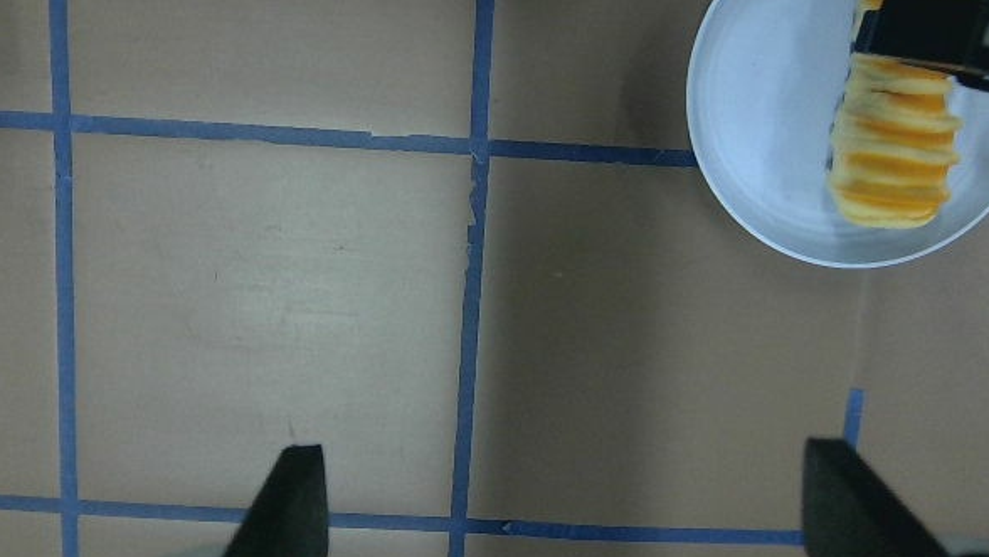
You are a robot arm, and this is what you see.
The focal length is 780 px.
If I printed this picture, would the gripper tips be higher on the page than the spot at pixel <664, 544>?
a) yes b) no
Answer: a
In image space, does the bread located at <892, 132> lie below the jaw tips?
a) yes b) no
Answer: b
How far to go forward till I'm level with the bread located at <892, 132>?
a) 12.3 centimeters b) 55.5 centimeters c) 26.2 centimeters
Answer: c
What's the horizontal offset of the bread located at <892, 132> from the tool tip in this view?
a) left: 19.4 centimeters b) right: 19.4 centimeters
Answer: b
